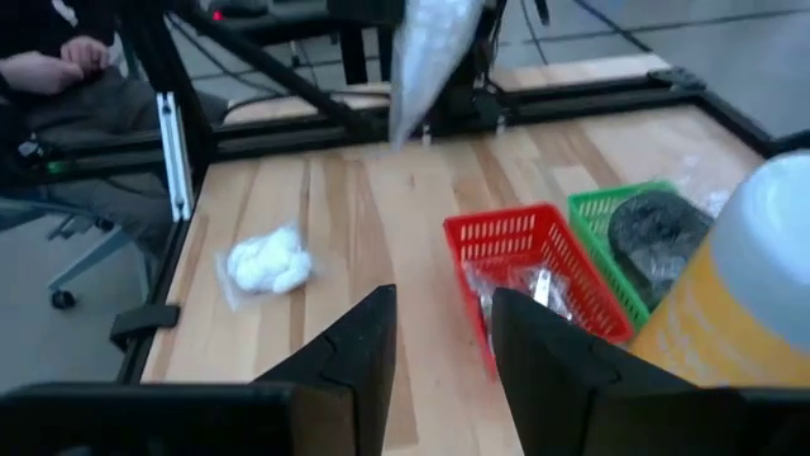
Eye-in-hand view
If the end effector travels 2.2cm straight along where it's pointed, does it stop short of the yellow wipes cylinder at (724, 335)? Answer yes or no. Yes.
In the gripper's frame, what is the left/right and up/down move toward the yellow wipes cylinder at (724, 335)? Right by 13cm, down by 5cm.
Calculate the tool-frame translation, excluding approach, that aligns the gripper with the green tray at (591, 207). Right by 18cm, down by 7cm.
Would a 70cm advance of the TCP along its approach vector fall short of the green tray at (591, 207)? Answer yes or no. No.
